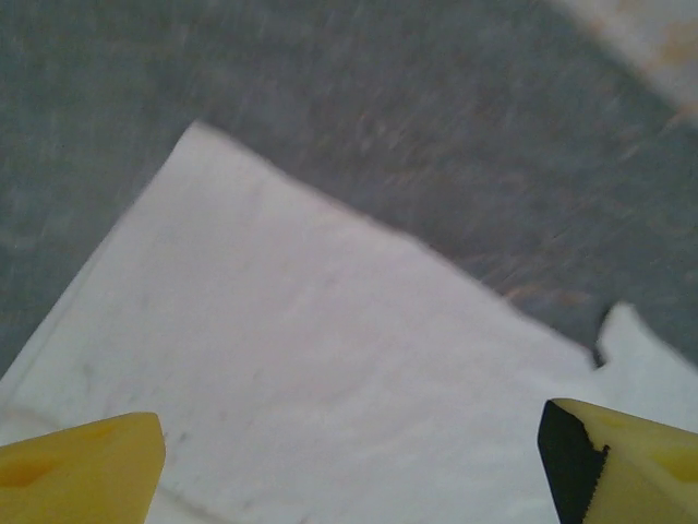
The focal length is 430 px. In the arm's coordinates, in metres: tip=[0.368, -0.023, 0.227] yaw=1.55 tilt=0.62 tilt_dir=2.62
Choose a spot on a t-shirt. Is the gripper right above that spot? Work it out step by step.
T-shirt: pixel (305, 371)
Where the gripper would land: (251, 339)
Offset right in the picture ≈ 0.039 m
Offset up in the picture ≈ -0.024 m
Picture right, in the arm's axes = (cos(yaw), sin(yaw)) = (cos(1.55), sin(1.55)) = (0.021, 1.000)
Picture up, in the arm's axes = (-sin(yaw), cos(yaw)) = (-1.000, 0.021)
Move = offset right * picture right + offset up * picture up = 0.039 * (0.021, 1.000) + (-0.024) * (-1.000, 0.021) = (0.025, 0.038) m
Goal = tip + move = (0.368, -0.023) + (0.025, 0.038) = (0.393, 0.015) m
Length of the move = sqrt(0.025^2 + 0.038^2) = 0.045 m
Lined up (within 0.02 m)? 0.045 >= 0.02, so no
